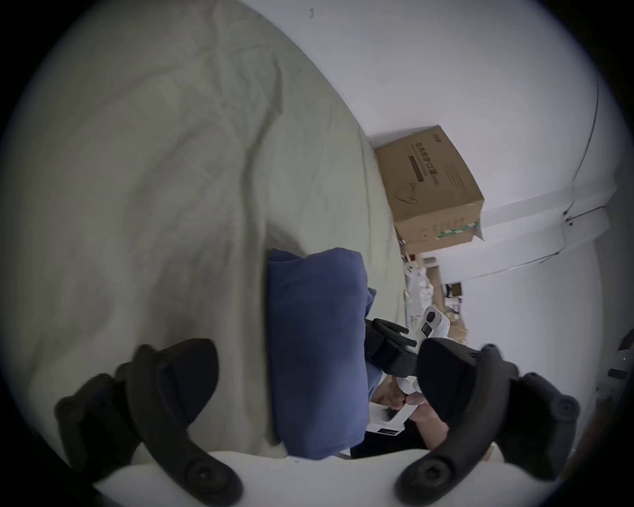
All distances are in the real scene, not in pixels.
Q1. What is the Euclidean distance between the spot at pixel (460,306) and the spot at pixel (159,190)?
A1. 3426 millimeters

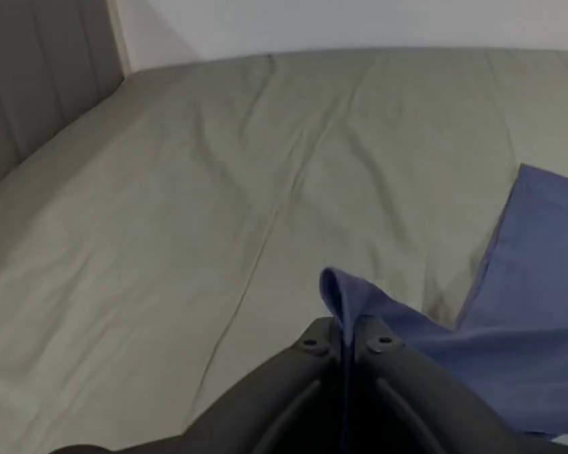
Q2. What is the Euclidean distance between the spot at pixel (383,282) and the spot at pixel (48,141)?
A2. 731 millimeters

